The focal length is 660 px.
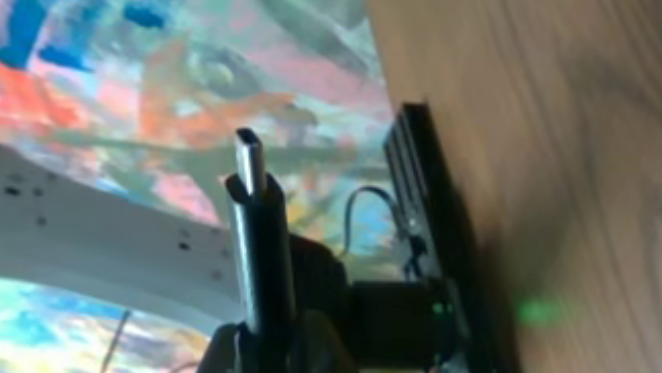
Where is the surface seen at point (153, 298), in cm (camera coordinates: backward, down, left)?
(-38.2, 6.5, 10.3)

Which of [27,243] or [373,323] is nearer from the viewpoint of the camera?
[27,243]

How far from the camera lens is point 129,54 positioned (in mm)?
989

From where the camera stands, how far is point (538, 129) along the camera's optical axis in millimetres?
433

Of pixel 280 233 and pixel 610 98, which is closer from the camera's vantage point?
pixel 280 233

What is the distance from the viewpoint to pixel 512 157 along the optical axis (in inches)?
18.25

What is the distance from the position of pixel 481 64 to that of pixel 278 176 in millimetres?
754

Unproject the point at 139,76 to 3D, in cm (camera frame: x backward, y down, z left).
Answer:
(-102.3, -17.6, 30.7)

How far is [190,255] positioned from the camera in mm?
393

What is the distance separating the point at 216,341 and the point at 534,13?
406 millimetres

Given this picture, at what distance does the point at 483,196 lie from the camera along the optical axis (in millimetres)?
499

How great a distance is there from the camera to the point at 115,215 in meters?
0.370

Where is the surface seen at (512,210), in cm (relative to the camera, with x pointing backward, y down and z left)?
(-46.2, 1.5, -11.9)

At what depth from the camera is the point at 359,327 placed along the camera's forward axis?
465mm

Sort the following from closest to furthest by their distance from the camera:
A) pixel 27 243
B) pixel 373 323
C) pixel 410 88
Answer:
pixel 27 243 < pixel 373 323 < pixel 410 88

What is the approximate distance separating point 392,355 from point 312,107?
2.244 feet

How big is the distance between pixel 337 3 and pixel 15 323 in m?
1.204

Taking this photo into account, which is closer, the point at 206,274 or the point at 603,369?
the point at 603,369

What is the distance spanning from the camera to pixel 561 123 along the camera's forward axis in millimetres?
412

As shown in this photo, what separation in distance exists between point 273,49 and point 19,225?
71.6 cm

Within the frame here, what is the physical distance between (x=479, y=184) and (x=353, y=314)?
0.135 metres

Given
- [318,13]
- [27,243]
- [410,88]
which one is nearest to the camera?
[27,243]

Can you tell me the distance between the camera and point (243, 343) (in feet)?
0.287
